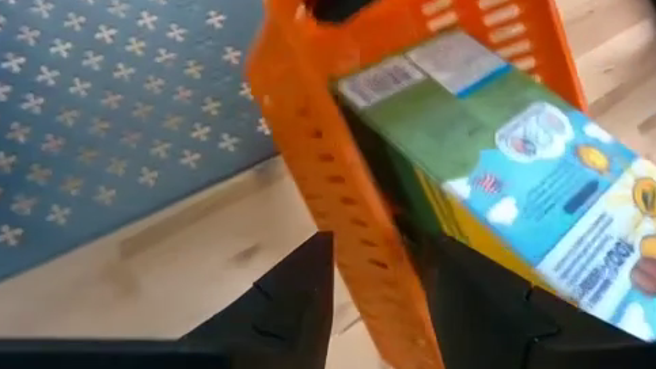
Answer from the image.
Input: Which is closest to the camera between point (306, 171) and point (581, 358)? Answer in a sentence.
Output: Looking at point (306, 171) and point (581, 358), what sits nearer the lens is point (581, 358).
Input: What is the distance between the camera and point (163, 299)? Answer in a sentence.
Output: Looking through the camera, point (163, 299) is about 11.5 inches away.
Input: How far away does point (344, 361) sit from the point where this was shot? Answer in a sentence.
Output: The distance from the camera to point (344, 361) is 12.7 inches.
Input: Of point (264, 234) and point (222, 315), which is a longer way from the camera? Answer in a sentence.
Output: When point (264, 234) and point (222, 315) are compared by camera distance, the farther is point (264, 234).
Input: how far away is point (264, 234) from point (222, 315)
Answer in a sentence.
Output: As the crow flies, point (222, 315) to point (264, 234) is 9.9 inches.
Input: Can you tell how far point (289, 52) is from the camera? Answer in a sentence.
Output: The picture puts point (289, 52) at a depth of 4.2 inches.
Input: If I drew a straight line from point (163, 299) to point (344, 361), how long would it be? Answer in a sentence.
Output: The straight-line distance between point (163, 299) and point (344, 361) is 5.3 inches.
